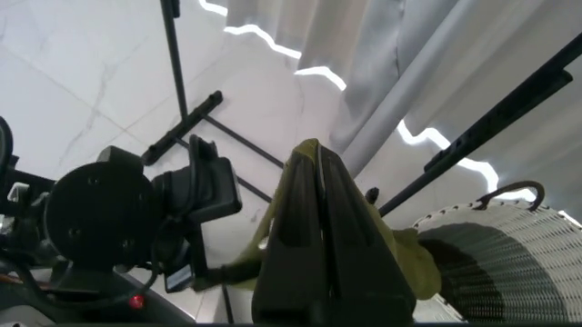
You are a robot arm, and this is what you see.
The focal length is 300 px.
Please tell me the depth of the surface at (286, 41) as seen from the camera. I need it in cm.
~136.7 centimetres.
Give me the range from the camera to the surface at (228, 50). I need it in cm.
~133.6 centimetres.
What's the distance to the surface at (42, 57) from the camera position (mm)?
~1131 millimetres.
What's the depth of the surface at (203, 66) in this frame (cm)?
~126.4 centimetres.
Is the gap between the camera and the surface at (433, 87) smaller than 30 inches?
No.
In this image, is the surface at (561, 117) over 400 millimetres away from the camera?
Yes.
